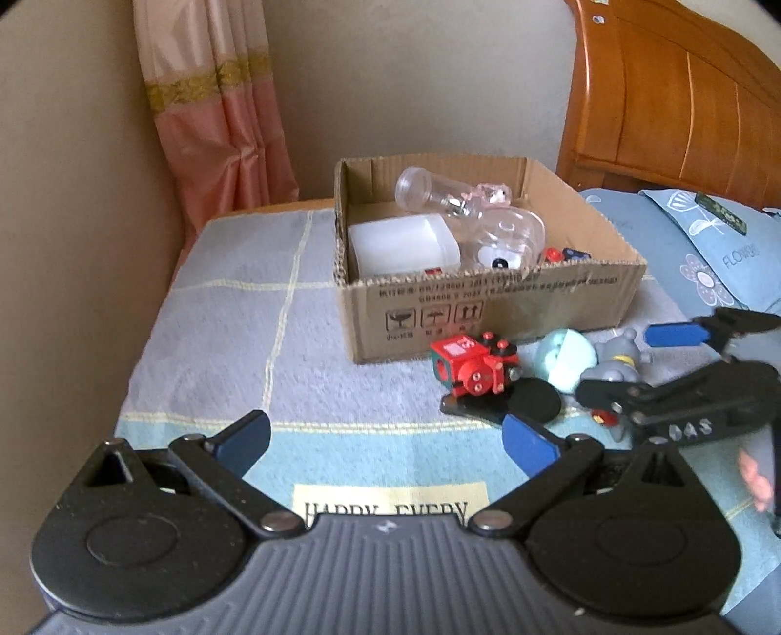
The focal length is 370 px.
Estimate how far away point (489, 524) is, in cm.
5.8
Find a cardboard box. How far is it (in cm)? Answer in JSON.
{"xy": [391, 316], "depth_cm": 24.2}
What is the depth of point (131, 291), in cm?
51.4
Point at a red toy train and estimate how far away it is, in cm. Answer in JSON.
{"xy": [470, 367], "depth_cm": 22.7}
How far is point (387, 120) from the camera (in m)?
0.825
